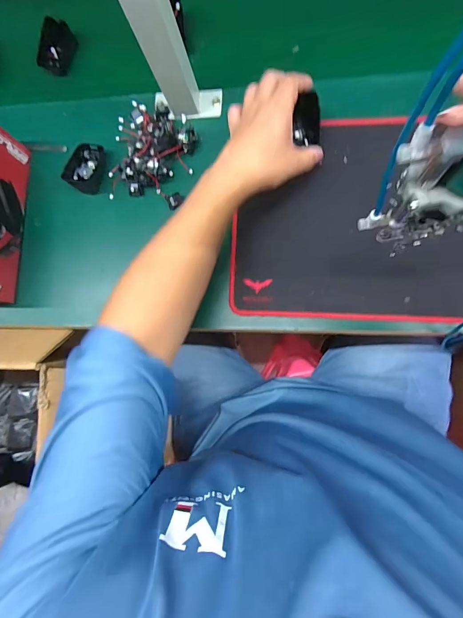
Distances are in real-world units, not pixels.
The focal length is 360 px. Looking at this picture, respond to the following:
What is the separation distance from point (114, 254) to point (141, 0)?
1.028 feet

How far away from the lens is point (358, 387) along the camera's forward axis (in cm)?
56.9

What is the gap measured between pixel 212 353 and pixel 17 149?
44.6 cm

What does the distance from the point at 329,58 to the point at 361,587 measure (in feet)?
1.962

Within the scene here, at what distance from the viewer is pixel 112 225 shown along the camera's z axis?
542mm

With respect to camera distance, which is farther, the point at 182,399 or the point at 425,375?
the point at 182,399

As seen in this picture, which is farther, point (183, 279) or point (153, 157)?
point (153, 157)

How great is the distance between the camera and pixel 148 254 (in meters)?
0.373

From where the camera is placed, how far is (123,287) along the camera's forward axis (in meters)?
0.371

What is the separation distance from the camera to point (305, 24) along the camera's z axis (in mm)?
495

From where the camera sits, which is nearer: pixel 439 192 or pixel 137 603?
pixel 137 603

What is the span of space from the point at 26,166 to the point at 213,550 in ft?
1.853

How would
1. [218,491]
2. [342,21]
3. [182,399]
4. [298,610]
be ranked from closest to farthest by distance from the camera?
[298,610]
[218,491]
[342,21]
[182,399]

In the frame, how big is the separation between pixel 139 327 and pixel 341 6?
0.502m

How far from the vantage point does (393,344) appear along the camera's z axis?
0.566 metres

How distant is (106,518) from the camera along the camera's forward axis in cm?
23.6

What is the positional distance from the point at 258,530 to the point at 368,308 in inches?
15.50

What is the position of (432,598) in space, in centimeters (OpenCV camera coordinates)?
(10.7, 15.4, 19.0)

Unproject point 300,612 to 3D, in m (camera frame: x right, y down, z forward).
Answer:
(0.036, 0.159, 0.187)

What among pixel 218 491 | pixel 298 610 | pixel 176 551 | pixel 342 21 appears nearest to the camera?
pixel 298 610

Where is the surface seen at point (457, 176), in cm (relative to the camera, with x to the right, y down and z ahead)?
(14.4, -8.4, 22.7)

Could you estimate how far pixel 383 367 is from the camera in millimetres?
564

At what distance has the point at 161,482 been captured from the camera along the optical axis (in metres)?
0.308
